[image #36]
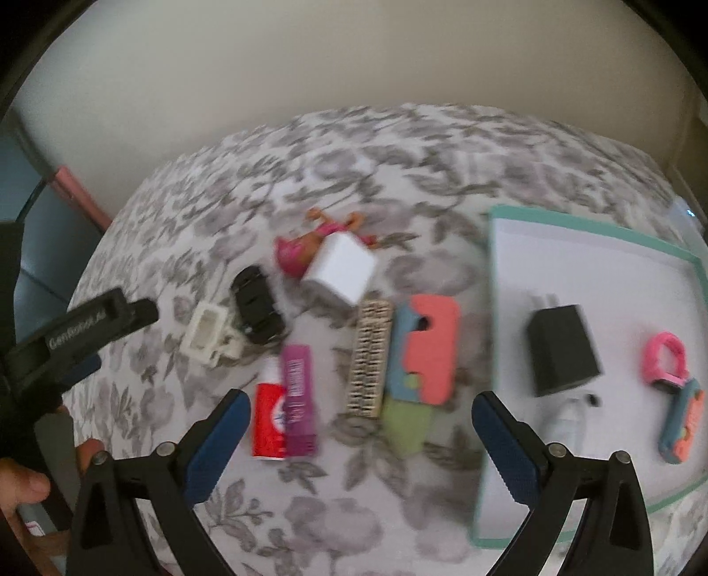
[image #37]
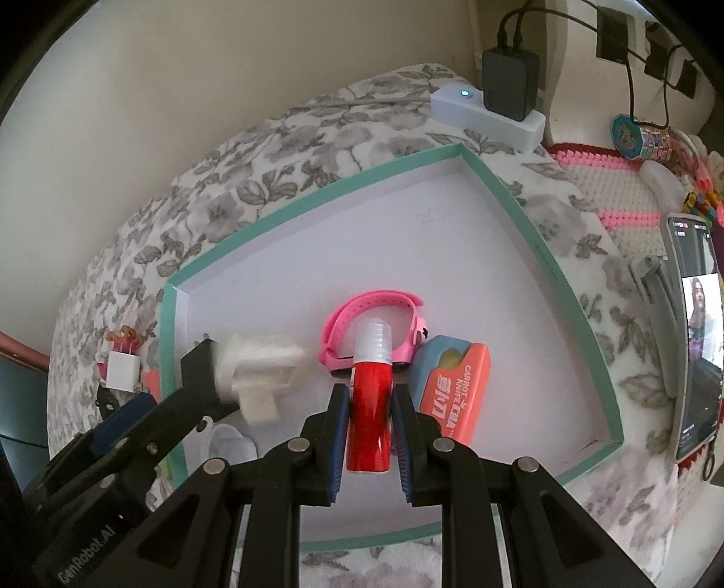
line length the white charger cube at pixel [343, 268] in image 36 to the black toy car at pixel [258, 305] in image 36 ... 7 cm.
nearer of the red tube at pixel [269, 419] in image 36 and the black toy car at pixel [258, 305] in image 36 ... The red tube.
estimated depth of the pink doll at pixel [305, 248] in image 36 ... 20 cm.
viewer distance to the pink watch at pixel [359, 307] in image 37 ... 17 cm.
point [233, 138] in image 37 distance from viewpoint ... 34 cm.
